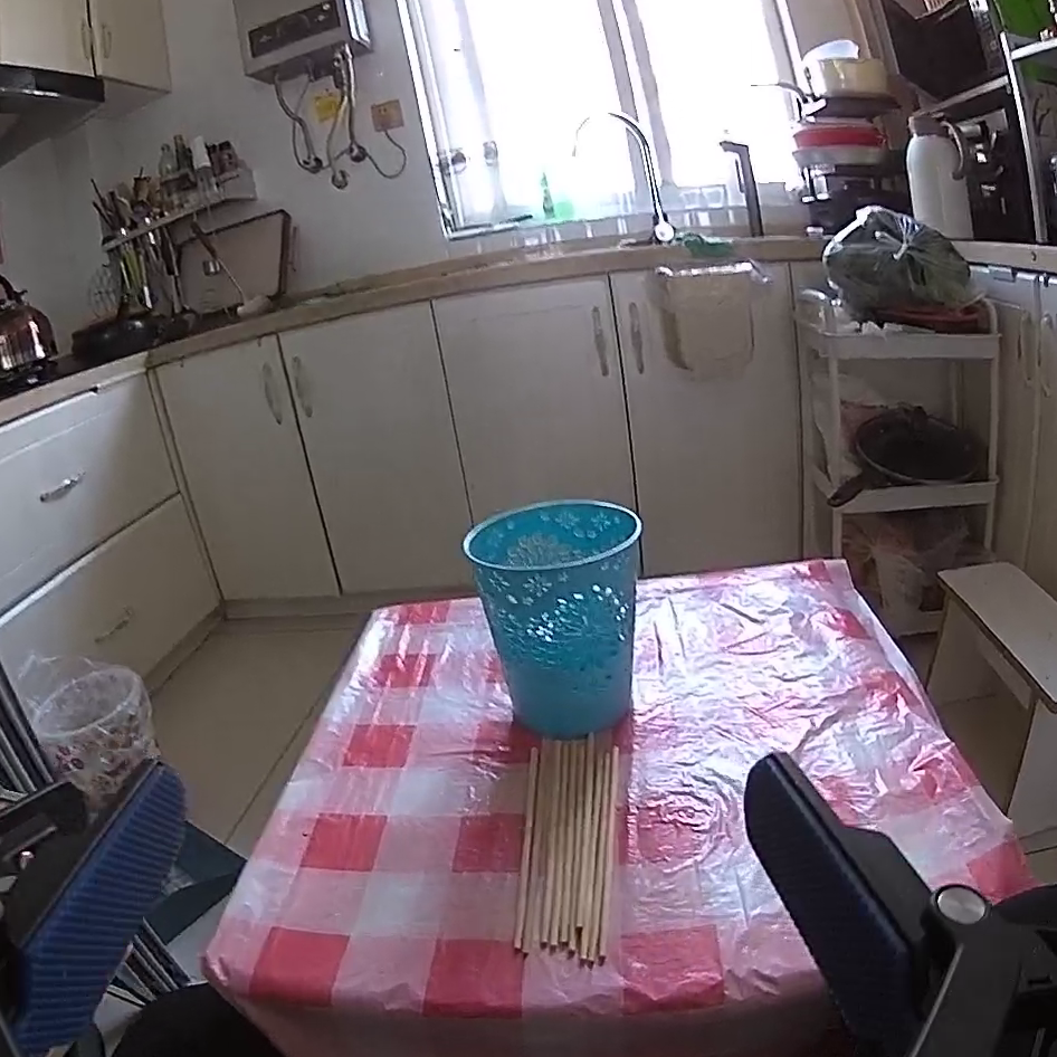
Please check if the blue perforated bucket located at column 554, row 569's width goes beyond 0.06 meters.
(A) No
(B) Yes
(B)
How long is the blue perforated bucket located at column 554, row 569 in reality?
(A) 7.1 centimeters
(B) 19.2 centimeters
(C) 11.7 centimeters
(B)
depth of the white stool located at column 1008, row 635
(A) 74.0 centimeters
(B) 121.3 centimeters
(A)
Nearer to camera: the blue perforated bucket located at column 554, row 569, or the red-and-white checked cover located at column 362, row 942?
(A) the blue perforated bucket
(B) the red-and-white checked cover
(B)
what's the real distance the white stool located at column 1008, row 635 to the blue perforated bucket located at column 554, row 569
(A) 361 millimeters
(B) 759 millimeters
(B)
